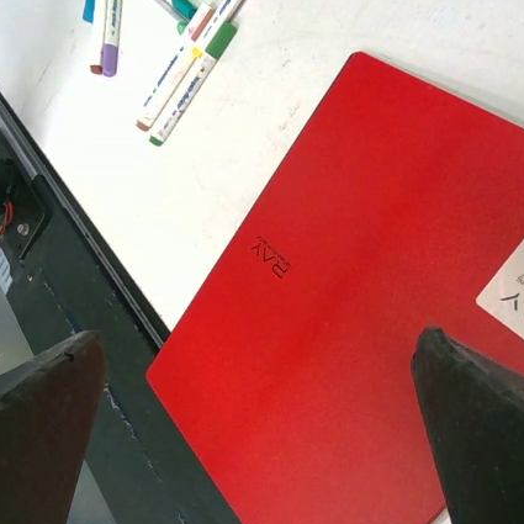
Suppose the notebook gets flicked horizontally so it leaves the picture as soon as possible. Does it go left or right? Return JSON.

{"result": "right"}

Laying a cloth over one half of the frame, right or left, which half leaves the notebook covered? Return JSON.

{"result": "right"}

